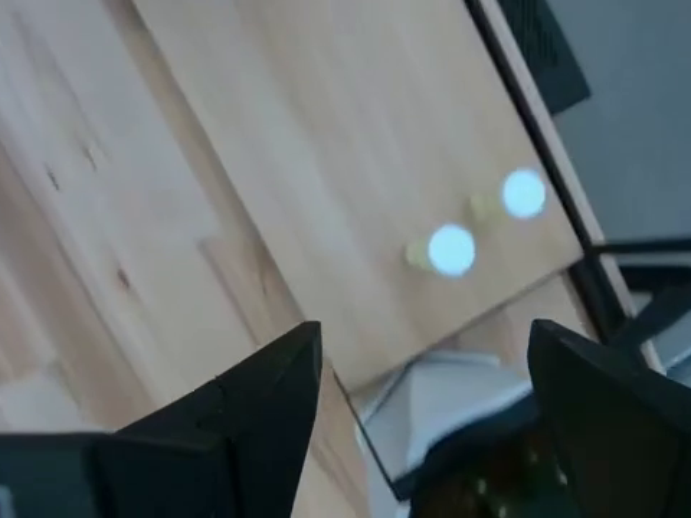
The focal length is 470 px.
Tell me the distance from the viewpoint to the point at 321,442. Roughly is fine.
Around 0.34 metres.
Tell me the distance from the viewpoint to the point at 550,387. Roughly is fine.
Around 0.09 metres.
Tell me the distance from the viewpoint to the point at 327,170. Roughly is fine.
Around 0.31 metres.
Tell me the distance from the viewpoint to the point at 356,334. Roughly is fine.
Around 0.30 metres.
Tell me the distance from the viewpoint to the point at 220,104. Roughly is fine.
Around 0.30 metres.
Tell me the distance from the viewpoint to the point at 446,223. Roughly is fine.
Around 0.31 metres.
